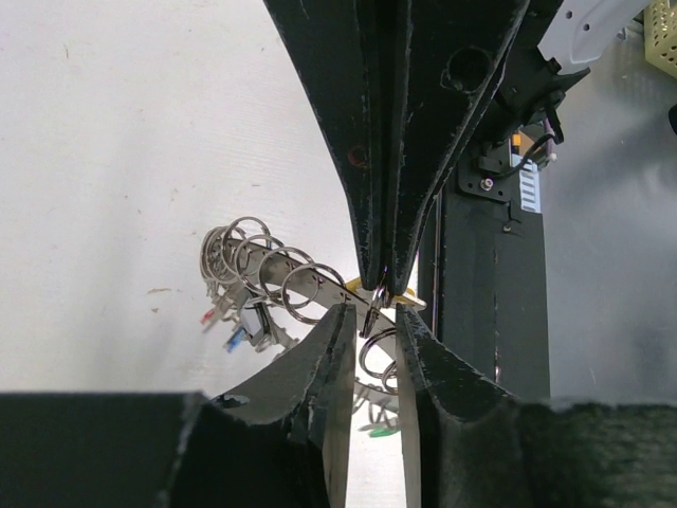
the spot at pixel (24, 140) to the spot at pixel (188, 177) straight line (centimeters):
12.8
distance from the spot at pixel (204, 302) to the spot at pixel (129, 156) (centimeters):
14.5
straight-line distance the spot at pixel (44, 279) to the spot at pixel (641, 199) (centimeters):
68.3
